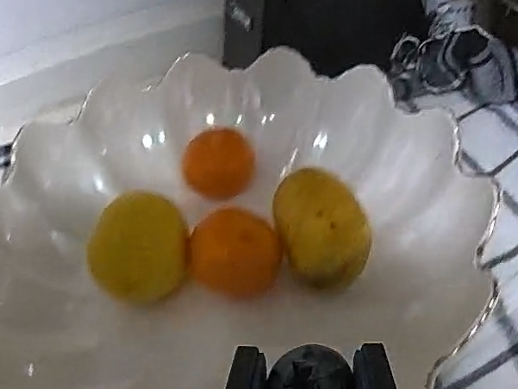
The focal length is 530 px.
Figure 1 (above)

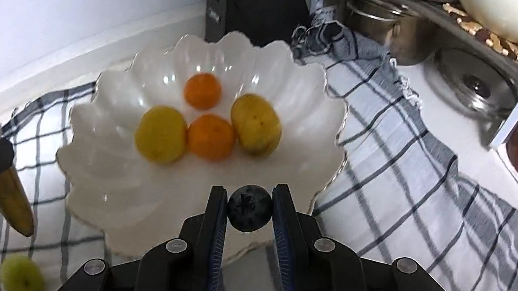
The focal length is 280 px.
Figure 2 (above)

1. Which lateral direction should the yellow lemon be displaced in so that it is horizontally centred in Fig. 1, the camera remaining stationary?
right
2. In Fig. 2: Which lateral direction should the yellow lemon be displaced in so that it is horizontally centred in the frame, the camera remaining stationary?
right
